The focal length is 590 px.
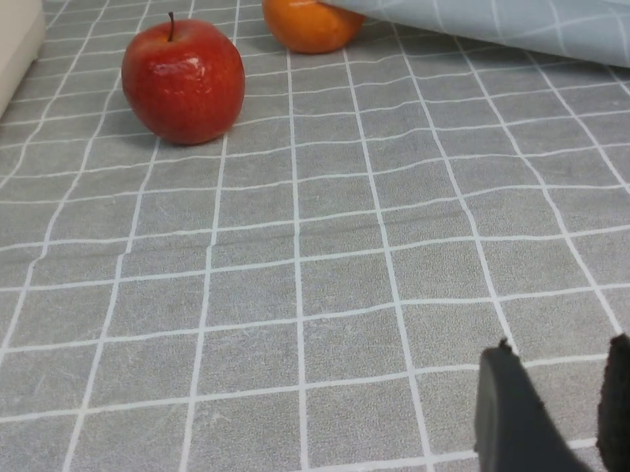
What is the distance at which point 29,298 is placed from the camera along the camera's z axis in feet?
1.049

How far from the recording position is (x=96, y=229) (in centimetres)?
36.0

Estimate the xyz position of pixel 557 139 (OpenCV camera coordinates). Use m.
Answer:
(0.157, -0.063, 0.386)

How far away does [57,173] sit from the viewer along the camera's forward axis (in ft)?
1.349

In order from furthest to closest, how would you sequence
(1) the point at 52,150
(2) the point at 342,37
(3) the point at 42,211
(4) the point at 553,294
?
1. (2) the point at 342,37
2. (1) the point at 52,150
3. (3) the point at 42,211
4. (4) the point at 553,294

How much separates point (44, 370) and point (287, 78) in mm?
301

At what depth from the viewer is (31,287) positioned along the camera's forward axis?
326 mm

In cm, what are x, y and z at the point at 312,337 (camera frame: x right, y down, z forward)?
(-0.1, 4.8, 28.1)

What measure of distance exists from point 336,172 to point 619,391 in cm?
29.1

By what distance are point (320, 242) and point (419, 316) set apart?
75 mm

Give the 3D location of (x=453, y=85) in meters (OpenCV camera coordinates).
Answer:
(0.105, -0.114, 0.453)

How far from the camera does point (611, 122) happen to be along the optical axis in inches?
15.53

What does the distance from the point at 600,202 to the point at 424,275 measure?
11.5 cm

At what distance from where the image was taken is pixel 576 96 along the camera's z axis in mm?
424

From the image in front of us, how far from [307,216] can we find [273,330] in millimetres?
87

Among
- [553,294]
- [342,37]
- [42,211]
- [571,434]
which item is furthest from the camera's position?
[342,37]

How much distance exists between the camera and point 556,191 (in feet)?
1.133

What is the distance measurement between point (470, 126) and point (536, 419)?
344mm

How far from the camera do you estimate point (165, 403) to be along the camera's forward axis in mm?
262

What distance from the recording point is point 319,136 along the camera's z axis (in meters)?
0.417

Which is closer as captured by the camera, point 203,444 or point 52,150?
point 203,444

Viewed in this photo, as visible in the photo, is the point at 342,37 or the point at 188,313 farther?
the point at 342,37

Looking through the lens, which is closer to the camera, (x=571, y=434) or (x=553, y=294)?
(x=571, y=434)
